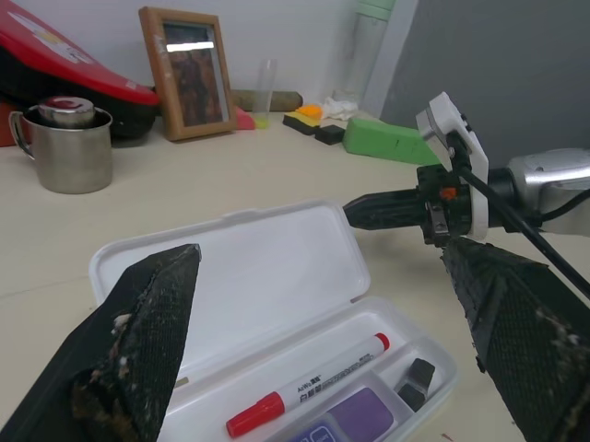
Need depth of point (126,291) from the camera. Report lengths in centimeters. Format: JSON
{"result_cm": 7.0}

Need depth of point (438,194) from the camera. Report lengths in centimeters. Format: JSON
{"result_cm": 27.3}

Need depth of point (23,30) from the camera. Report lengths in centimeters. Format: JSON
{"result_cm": 39.5}

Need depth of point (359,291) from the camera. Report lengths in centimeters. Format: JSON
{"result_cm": 31.0}

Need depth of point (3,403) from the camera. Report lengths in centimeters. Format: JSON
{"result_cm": 19.4}

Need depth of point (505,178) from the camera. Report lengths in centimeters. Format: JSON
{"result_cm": 27.2}

